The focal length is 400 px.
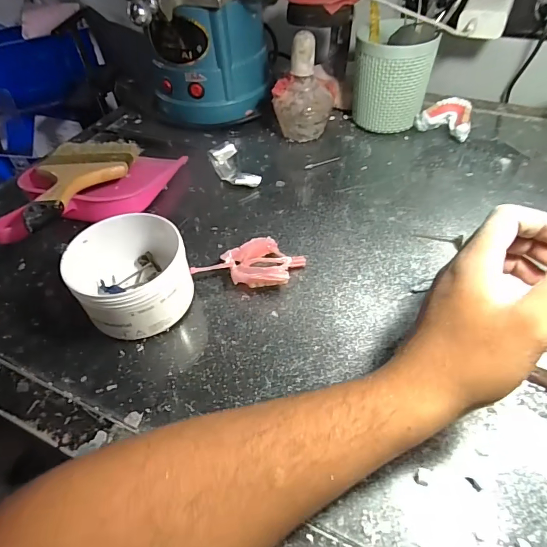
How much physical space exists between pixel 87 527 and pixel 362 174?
16.66 inches

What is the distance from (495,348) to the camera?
203mm

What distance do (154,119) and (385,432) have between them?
550 mm

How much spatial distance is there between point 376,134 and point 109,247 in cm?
37.3

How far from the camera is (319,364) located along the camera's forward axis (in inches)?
12.08

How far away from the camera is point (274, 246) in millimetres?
383

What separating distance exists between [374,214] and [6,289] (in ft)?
1.213

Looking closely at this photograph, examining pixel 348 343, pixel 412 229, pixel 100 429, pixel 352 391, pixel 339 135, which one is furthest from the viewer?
pixel 339 135

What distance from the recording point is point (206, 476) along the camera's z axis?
0.198m

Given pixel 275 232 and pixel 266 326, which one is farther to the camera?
pixel 275 232

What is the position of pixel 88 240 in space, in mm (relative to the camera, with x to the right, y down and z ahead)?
(-156, -28, 338)

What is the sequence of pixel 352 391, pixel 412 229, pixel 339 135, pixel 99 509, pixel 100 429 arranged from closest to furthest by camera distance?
pixel 99 509 < pixel 352 391 < pixel 100 429 < pixel 412 229 < pixel 339 135

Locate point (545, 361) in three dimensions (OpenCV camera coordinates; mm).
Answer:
(205, 66, 302)

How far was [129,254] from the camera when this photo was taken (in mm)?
374

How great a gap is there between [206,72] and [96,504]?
495 millimetres

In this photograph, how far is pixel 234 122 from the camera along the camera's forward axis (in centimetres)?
57.1

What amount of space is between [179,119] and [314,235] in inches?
12.37

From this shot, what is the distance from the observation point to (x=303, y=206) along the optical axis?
0.437m

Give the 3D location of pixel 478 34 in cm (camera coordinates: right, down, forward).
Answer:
(25.1, -29.3, 49.0)

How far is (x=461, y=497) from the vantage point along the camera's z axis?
0.241 meters

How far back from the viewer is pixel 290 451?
7.98 inches

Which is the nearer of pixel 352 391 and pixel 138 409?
pixel 352 391

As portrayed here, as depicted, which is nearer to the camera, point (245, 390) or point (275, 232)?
point (245, 390)
